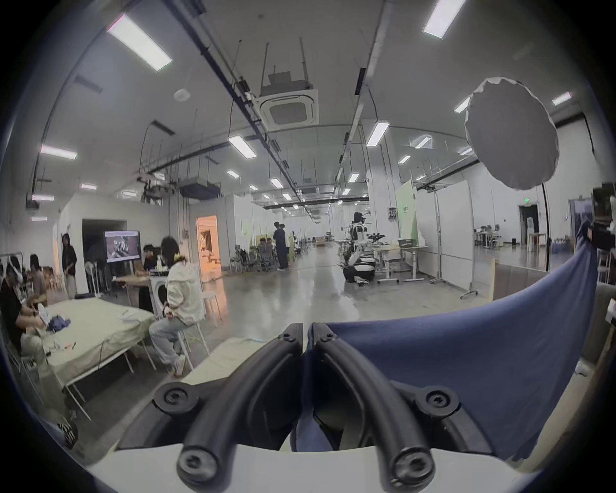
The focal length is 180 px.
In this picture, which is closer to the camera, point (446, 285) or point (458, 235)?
point (458, 235)

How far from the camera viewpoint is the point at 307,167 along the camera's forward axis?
864.5cm

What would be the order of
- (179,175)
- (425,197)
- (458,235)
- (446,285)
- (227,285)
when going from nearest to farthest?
(458,235), (446,285), (425,197), (227,285), (179,175)

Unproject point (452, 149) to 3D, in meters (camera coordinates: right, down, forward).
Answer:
(6.793, -4.639, 5.984)

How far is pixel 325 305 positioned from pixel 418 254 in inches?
107.32

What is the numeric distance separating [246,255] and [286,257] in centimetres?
154.8

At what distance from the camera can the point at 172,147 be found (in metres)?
5.143

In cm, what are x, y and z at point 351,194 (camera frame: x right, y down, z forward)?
(207.1, -253.7, 832.4)

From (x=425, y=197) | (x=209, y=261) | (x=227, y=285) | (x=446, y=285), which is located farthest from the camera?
(x=209, y=261)

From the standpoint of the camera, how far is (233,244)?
22.702 ft

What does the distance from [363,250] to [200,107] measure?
6.163m

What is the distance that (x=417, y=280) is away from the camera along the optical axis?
345.3 centimetres

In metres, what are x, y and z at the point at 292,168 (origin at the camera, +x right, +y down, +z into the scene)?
(-0.802, -4.022, 8.782)

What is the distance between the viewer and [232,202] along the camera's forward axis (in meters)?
6.829

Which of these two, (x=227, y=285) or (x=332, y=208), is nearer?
(x=227, y=285)

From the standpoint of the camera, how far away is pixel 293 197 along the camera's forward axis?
8.540 metres

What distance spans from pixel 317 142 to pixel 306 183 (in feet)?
7.860

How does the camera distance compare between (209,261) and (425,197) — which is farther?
(209,261)

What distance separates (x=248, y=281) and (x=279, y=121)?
4.190 meters

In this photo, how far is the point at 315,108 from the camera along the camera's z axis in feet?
8.277

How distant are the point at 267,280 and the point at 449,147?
31.775ft

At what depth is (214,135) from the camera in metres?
5.183

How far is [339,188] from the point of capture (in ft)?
27.327
